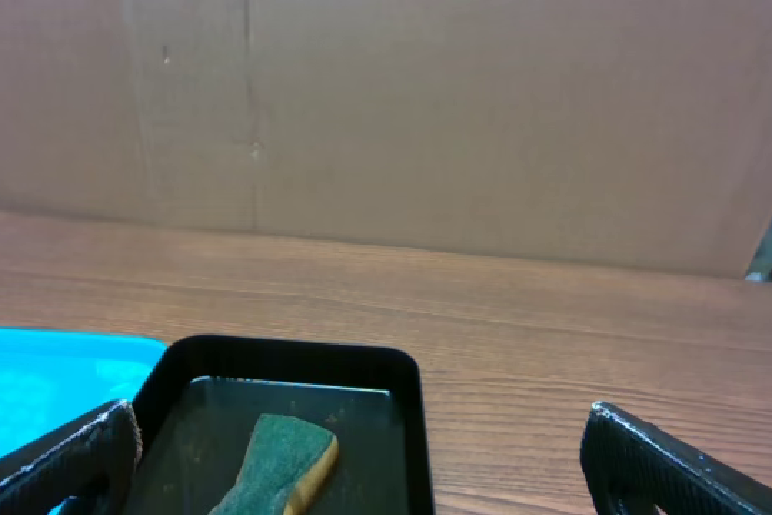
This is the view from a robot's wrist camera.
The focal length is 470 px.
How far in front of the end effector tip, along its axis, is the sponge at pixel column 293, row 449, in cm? 13.4 cm
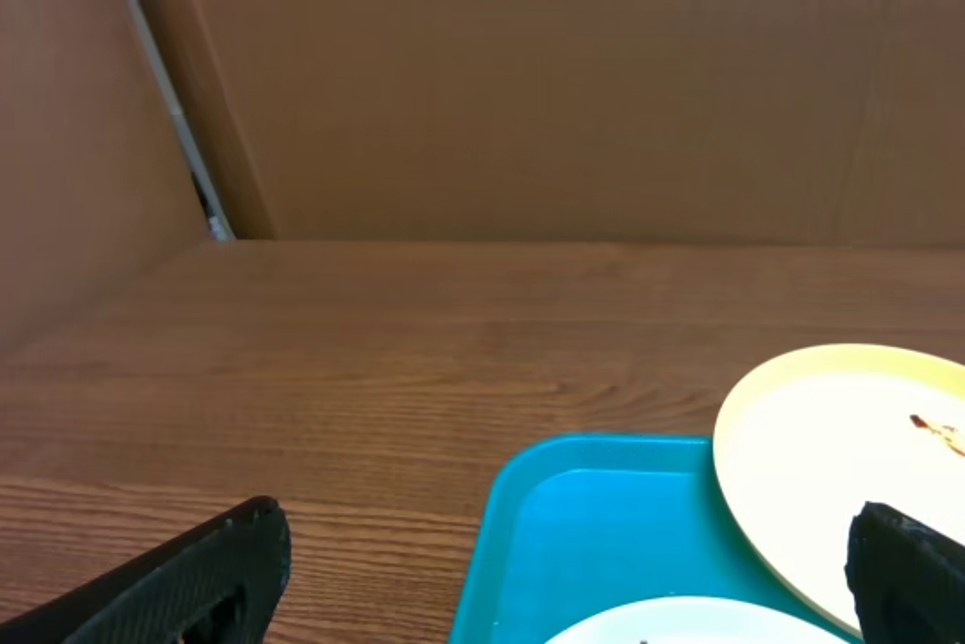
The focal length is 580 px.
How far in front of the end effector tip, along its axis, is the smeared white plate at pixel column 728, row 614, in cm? 7.8 cm
